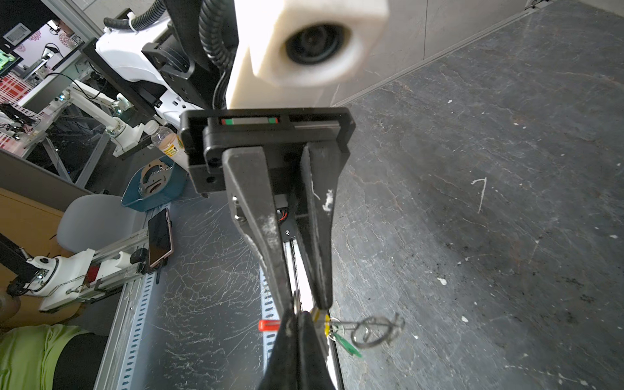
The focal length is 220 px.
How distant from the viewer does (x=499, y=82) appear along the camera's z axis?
18.61 inches

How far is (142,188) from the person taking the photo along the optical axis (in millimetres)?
805

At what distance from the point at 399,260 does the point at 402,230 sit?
53 millimetres

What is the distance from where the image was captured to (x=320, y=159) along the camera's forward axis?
127mm

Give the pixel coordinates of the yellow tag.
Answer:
(326, 326)

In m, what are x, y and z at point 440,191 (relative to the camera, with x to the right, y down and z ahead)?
(0.269, -0.007, 0.412)

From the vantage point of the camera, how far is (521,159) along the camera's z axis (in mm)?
384

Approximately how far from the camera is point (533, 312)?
0.291 meters

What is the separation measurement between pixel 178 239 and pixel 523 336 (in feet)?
2.409

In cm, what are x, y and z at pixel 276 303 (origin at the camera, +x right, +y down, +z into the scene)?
(-1.0, 4.7, 10.1)

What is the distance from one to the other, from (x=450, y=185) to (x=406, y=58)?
43.7 centimetres

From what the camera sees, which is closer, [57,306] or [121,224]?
[57,306]

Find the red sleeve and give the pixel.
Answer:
(268, 325)

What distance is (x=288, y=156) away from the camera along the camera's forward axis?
129 millimetres

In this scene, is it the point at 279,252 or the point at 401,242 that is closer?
the point at 279,252

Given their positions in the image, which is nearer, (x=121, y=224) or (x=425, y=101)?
(x=425, y=101)

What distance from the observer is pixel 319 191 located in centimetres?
12.1

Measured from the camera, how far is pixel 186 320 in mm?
498

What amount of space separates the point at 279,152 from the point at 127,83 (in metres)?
0.321
